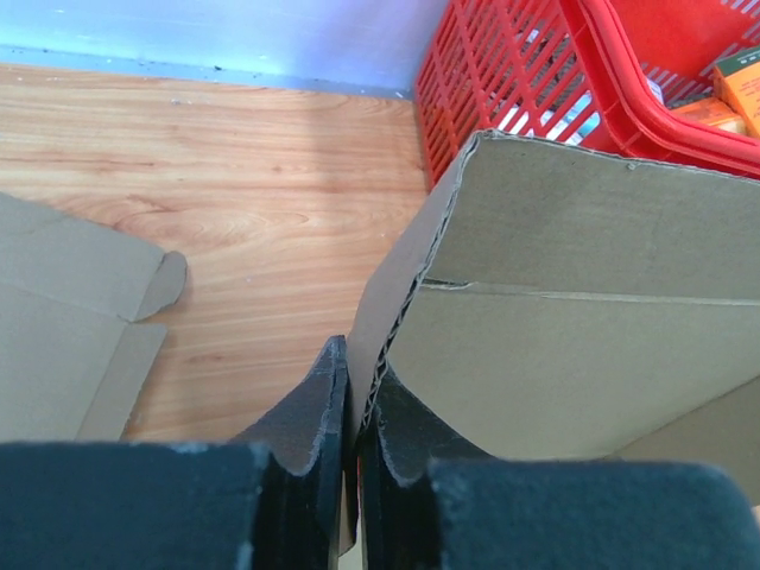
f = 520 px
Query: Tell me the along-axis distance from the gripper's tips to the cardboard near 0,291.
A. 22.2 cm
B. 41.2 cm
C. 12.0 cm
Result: C
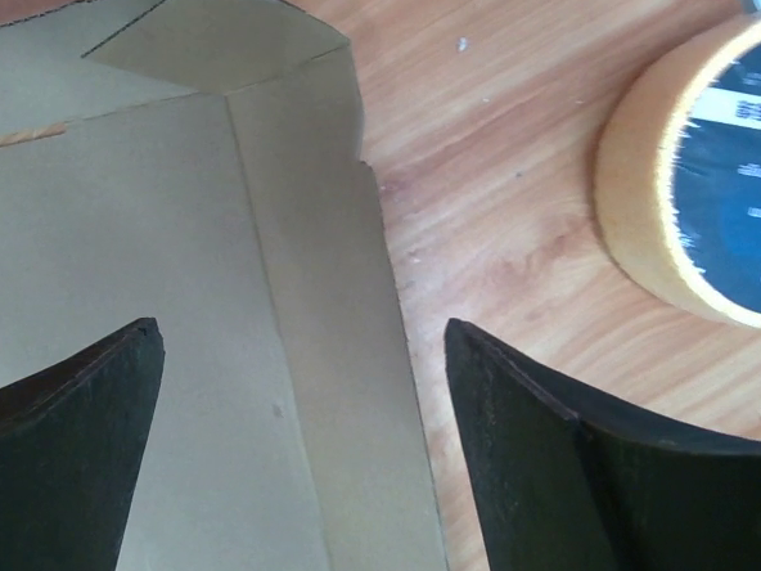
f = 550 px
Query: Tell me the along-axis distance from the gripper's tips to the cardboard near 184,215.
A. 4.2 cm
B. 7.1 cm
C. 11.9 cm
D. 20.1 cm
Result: B
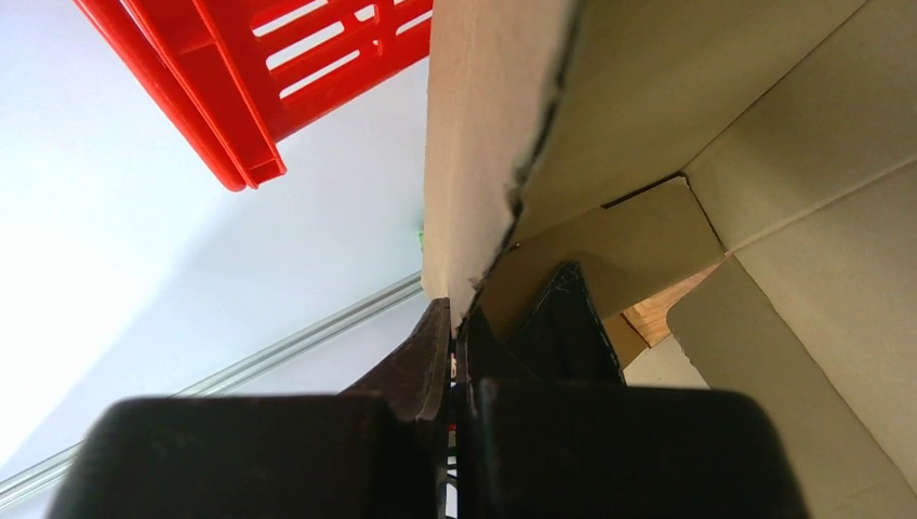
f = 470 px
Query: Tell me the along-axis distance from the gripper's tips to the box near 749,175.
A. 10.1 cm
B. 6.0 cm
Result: A
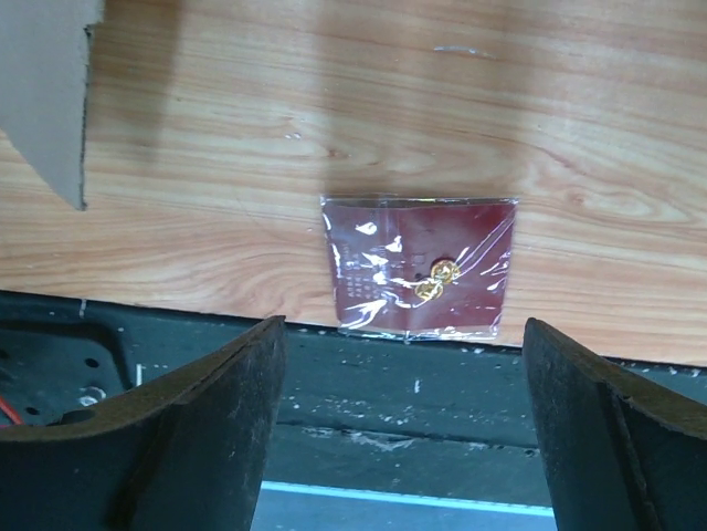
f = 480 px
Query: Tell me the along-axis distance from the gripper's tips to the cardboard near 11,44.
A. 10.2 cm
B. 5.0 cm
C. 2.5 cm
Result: B
